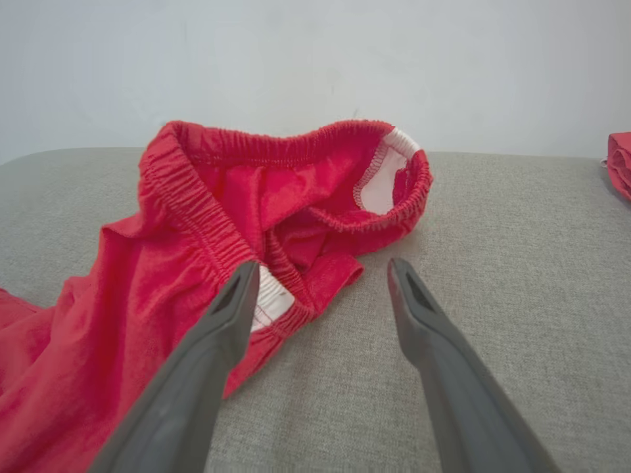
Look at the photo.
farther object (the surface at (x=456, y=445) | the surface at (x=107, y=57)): surface at (x=107, y=57)
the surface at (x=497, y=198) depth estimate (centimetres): 26.5
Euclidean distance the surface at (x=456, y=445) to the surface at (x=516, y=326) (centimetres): 13.2
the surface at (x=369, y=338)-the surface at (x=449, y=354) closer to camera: surface at (x=449, y=354)
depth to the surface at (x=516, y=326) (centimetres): 16.1
